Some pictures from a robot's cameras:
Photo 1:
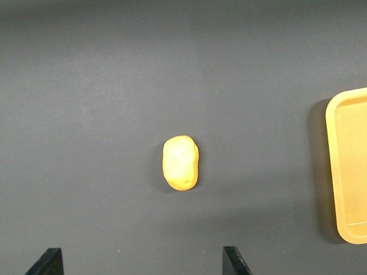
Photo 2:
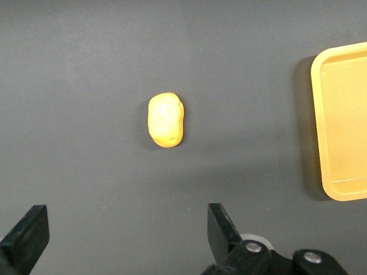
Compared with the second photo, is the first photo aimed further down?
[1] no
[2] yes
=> [1]
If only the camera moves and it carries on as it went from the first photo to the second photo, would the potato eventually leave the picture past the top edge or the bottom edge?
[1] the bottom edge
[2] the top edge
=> [2]
